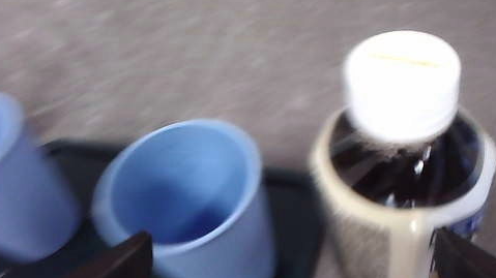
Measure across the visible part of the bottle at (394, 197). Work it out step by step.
Real size: about 5.5 cm
Endpoints: (313, 177), (481, 220)
Size in the image = sqrt((481 - 313)^2 + (220 - 177)^2) = 173 px
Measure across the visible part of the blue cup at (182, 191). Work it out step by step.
Real size: about 10.5 cm
Endpoints: (121, 153), (273, 249)
Size in the image = sqrt((273 - 121)^2 + (249 - 153)^2) = 180 px
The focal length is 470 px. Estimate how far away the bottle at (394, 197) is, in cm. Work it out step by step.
Distance = focal length * real size / size in the image = 470 * 5.5 / 173 = 14.9 cm
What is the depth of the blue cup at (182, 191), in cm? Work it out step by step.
Distance = focal length * real size / size in the image = 470 * 10.5 / 180 = 27.4 cm
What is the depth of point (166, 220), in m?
0.28
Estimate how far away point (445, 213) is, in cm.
14.1
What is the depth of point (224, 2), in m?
0.53
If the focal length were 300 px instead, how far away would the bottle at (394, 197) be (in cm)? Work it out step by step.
Distance = focal length * real size / size in the image = 300 * 5.5 / 173 = 9.5 cm
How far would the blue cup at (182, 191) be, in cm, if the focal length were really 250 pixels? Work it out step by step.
Distance = focal length * real size / size in the image = 250 * 10.5 / 180 = 14.6 cm
